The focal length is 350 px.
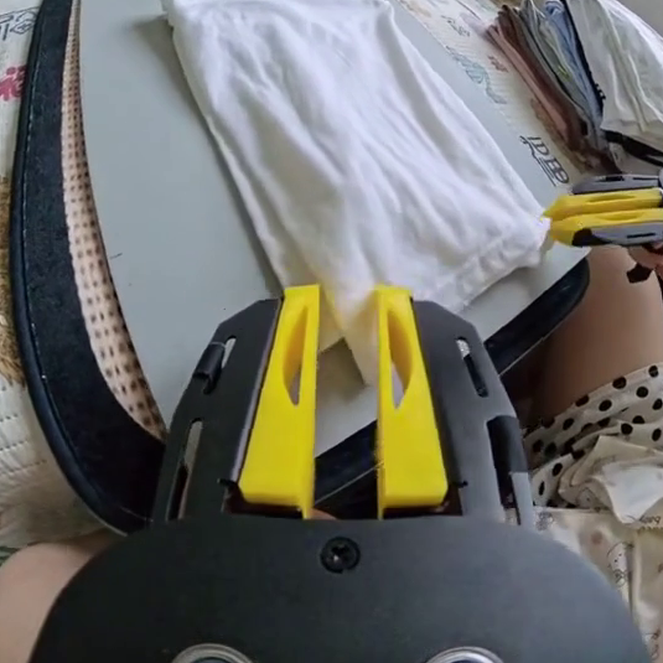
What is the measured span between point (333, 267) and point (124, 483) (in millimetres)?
184

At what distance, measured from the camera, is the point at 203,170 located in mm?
231

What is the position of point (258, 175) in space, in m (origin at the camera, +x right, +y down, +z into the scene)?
(-0.055, -0.114, 0.237)

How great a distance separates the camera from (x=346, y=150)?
0.818 ft

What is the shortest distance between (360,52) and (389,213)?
219mm

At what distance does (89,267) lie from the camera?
0.193 metres

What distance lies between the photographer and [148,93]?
23.0 centimetres

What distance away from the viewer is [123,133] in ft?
0.703

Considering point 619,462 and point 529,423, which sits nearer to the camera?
point 619,462

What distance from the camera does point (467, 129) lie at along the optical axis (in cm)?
31.2

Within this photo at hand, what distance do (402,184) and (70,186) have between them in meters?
0.258

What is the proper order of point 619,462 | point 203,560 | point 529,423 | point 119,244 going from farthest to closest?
point 529,423 > point 619,462 > point 119,244 > point 203,560

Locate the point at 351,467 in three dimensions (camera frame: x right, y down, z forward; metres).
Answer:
(0.012, 0.089, 0.221)

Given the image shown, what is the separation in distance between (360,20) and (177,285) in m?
0.385

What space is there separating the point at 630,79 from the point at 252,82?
711 millimetres

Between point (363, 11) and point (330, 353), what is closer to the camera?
point (330, 353)

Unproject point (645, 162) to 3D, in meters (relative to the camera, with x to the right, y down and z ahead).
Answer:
(0.668, -0.332, 0.493)

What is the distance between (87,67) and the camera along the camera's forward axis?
214 mm

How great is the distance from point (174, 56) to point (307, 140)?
17.8 centimetres

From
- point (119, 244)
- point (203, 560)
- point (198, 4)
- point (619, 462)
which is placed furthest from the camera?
point (619, 462)

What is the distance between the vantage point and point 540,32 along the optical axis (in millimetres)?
540

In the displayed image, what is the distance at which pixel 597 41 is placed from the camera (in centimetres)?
41.9

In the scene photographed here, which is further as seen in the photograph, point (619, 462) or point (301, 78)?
point (619, 462)
